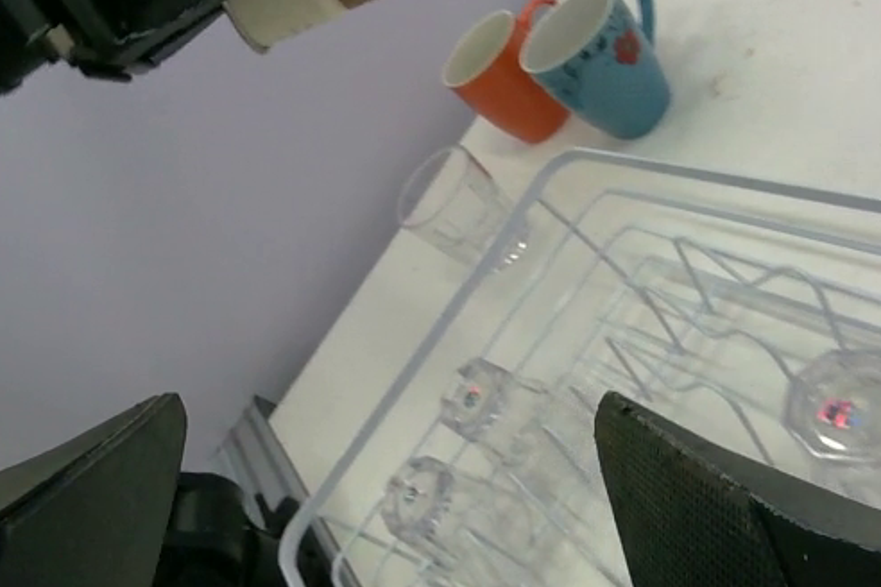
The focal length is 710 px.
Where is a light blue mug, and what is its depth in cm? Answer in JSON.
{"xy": [593, 51], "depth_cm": 49.1}
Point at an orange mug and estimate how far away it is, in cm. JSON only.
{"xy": [495, 77], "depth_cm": 59.9}
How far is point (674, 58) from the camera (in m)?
0.573
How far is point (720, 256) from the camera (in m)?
0.438
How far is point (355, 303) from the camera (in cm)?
77.4
